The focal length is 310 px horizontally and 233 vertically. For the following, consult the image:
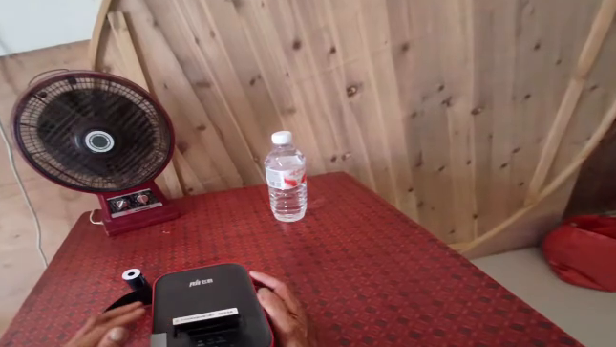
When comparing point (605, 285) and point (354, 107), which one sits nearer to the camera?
point (354, 107)

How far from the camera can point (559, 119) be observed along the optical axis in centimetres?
147.5

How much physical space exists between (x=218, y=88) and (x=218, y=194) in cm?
35.8

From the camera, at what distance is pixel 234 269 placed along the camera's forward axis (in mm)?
356

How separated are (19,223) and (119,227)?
54.7 centimetres

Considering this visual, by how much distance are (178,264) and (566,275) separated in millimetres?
2021

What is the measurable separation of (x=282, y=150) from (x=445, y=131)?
0.839 metres

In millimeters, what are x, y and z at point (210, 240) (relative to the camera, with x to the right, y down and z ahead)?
(-190, 172, 576)

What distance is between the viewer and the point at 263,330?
0.877 feet

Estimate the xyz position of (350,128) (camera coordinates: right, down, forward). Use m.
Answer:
(0.105, -0.166, 1.070)

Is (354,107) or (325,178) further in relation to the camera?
(354,107)

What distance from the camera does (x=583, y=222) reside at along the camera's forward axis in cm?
179.8

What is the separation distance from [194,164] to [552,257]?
194.9 centimetres

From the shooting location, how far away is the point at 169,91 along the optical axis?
0.800m

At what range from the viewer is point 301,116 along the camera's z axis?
3.229ft

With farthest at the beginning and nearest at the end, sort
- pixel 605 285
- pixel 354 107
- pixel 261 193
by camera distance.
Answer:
pixel 605 285 → pixel 354 107 → pixel 261 193

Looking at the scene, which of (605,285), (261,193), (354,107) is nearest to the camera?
(261,193)

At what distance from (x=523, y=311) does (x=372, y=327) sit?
0.191 metres

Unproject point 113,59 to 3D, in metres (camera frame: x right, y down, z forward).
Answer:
(-0.457, -0.363, 0.723)

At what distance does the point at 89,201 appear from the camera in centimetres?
86.2

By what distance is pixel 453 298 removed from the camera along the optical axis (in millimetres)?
458

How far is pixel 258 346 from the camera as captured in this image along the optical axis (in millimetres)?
249
